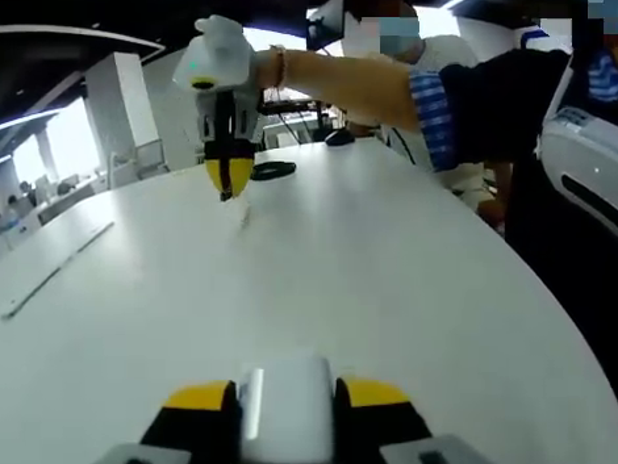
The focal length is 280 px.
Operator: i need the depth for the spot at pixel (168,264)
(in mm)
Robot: ~260 mm
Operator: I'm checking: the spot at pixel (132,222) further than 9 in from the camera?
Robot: yes
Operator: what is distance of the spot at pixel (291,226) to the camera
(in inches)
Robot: ~11.8 in
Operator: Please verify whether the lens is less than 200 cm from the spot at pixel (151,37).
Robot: no
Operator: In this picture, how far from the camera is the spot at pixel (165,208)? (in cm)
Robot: ~46.0 cm
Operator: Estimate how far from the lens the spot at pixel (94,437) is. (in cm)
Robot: ~8.7 cm
